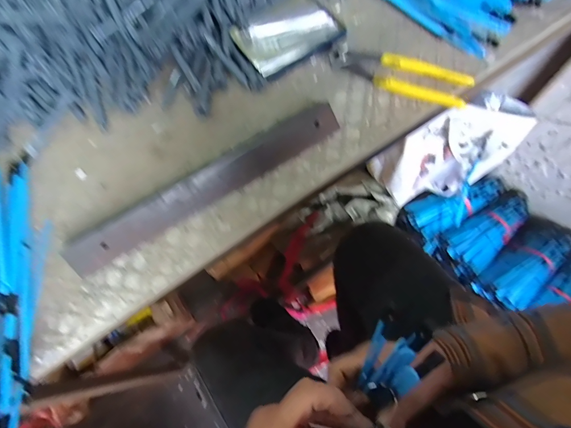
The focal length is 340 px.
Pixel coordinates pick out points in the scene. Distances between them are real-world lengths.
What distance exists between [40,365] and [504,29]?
621 mm

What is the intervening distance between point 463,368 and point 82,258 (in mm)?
376

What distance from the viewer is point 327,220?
105.0 centimetres

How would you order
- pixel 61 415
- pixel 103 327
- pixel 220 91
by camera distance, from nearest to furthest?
pixel 103 327 → pixel 220 91 → pixel 61 415

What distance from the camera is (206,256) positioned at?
13.74 inches

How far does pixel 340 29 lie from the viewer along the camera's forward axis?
436 mm

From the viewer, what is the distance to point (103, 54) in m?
0.430

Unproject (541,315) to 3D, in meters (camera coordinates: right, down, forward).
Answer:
(0.247, 0.098, 0.324)

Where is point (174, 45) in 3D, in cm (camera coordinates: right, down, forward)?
(-13.5, -20.5, 41.6)

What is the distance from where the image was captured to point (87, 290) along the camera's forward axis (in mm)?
344

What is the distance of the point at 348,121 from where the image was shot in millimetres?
394

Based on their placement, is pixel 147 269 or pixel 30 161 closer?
pixel 147 269

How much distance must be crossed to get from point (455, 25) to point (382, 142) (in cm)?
17.7

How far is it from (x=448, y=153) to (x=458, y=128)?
0.240 feet

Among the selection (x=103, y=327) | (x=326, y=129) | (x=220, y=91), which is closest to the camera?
(x=103, y=327)

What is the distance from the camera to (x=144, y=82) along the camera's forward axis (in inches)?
16.51

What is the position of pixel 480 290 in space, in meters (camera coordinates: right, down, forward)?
(0.496, 0.195, 0.855)

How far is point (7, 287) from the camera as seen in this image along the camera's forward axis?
32.5 centimetres

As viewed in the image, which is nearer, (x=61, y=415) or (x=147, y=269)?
(x=147, y=269)

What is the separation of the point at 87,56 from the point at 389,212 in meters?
0.776

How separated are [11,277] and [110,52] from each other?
0.949 ft

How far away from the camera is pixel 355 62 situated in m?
0.412
